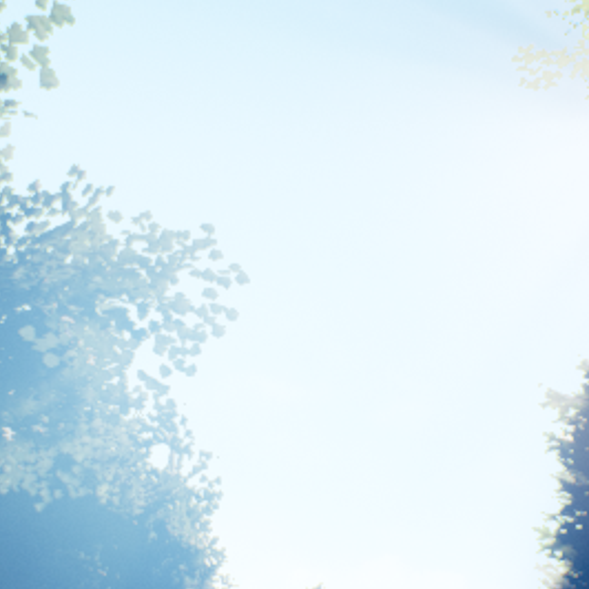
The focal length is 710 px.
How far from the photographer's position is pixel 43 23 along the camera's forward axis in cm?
2045

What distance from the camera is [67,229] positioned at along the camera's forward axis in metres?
18.3

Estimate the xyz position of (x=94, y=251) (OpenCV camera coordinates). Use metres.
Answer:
(-5.15, -0.99, 18.10)

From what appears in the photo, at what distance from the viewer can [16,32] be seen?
20.2 metres

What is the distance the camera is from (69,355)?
57.8 feet

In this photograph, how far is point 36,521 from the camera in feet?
113

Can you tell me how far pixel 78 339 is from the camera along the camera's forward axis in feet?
61.1

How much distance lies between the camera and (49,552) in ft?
102

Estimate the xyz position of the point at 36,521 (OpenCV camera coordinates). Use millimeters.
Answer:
(-13158, 11663, 34352)

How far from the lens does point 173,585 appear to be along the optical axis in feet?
125

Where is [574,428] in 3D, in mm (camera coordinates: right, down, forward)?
(10827, 5380, 27636)

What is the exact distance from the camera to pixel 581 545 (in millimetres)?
23939
